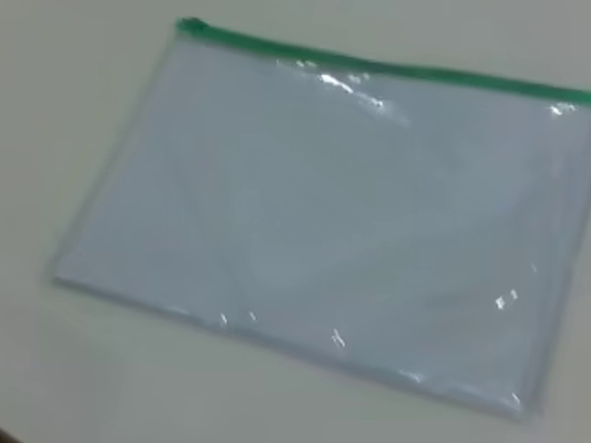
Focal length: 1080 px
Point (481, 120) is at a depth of 72.5 cm.
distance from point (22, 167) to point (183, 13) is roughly 16.8 cm
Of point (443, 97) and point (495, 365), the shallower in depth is point (495, 365).
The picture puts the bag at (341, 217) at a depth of 69.2 cm.
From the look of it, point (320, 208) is 69.6 cm from the camera.
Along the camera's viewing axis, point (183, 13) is 79.6 cm out.
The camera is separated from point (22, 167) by 73.0 cm.
